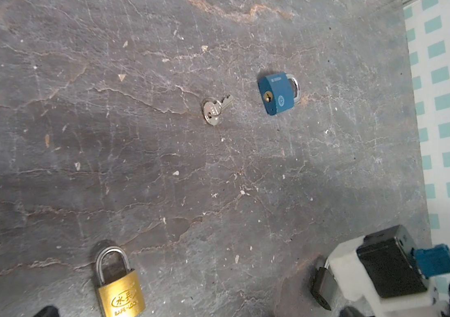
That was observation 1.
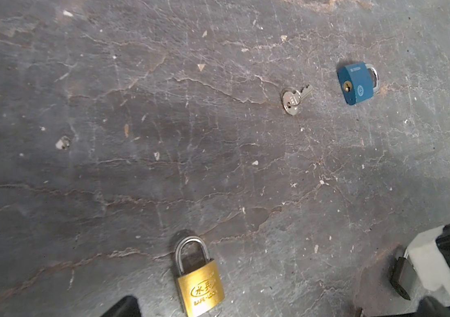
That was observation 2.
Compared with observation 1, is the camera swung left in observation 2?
yes

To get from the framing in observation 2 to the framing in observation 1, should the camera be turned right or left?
right

